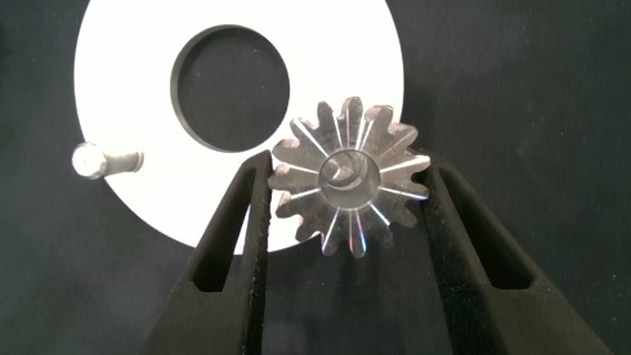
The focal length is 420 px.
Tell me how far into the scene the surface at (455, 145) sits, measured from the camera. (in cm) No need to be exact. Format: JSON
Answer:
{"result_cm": 17}
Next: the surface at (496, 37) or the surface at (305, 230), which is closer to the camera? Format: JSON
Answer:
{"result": "surface at (305, 230)"}
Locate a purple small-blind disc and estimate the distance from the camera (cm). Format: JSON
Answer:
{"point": null, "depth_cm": null}
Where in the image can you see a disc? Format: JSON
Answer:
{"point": [125, 73]}
